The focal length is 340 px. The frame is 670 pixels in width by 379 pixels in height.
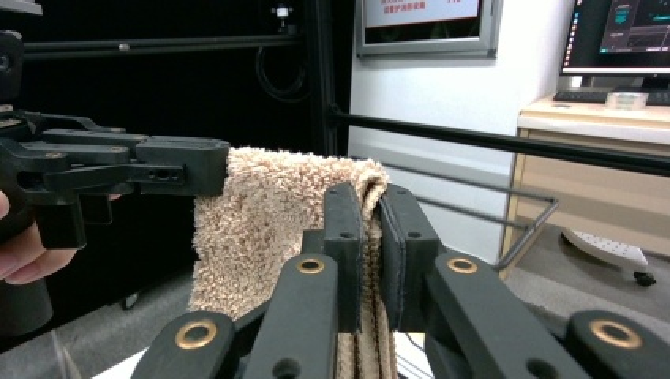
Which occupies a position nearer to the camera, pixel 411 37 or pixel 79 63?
pixel 79 63

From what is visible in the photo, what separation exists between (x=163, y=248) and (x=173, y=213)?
0.16m

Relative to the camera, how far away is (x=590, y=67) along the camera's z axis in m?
1.35

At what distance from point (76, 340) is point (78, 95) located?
3.143 feet

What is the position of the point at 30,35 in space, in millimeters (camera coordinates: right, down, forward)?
(-802, -407, 903)

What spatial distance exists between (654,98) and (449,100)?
2.133 ft

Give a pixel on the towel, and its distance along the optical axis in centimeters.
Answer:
(269, 229), 16.3 centimeters

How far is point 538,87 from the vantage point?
4.215 feet

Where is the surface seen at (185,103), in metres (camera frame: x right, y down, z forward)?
(-0.541, -0.312, 1.245)

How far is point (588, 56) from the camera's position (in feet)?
4.42

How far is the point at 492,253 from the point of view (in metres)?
1.46

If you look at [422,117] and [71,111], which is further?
[422,117]

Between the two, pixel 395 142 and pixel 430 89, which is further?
pixel 395 142

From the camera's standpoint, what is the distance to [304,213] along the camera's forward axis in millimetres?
148

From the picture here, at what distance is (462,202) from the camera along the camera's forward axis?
1.48 metres

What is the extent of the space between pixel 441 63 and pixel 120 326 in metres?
1.67

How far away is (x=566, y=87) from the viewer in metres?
1.45

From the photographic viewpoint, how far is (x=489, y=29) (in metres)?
1.16
